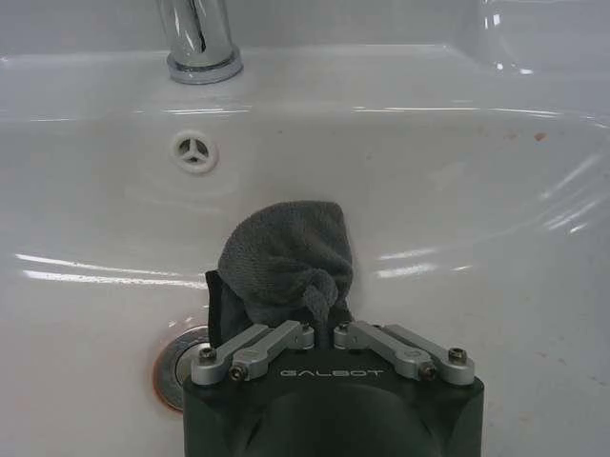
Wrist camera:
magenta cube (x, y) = not visible
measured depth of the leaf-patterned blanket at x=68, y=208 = not visible
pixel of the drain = x=174, y=366
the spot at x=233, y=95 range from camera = 9 in
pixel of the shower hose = no shower hose visible
